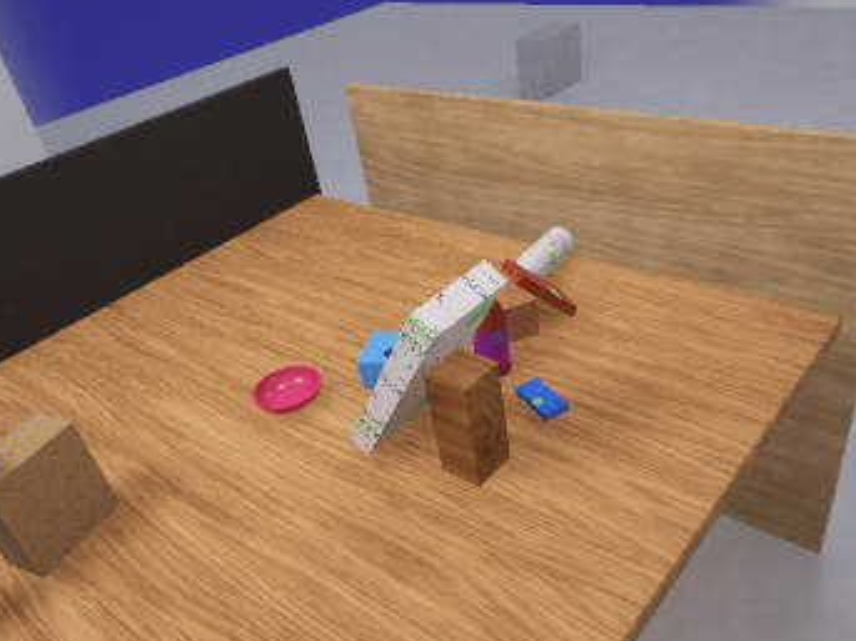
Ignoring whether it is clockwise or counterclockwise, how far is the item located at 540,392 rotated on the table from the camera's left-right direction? 64°
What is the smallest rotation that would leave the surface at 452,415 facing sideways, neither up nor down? 0°
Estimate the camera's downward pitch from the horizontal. 32°
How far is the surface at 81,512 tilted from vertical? 0°
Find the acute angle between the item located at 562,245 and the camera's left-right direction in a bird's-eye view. 54°
